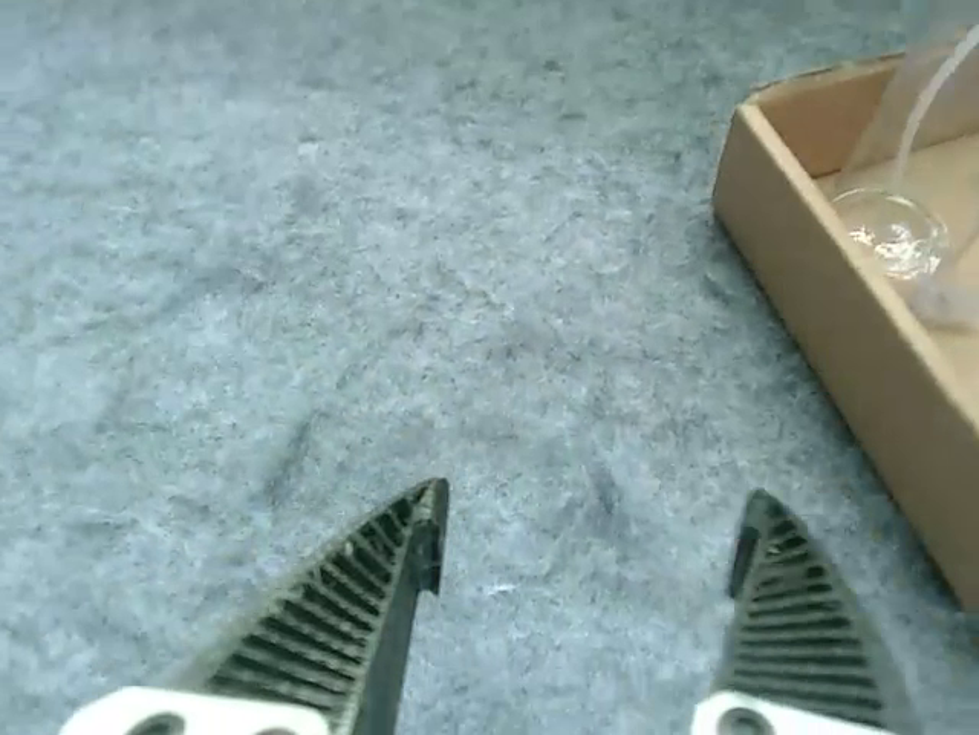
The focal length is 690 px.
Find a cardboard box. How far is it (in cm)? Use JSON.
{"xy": [903, 378], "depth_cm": 15.7}
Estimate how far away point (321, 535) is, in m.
0.176
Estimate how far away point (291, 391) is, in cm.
19.6
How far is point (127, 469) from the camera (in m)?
0.186
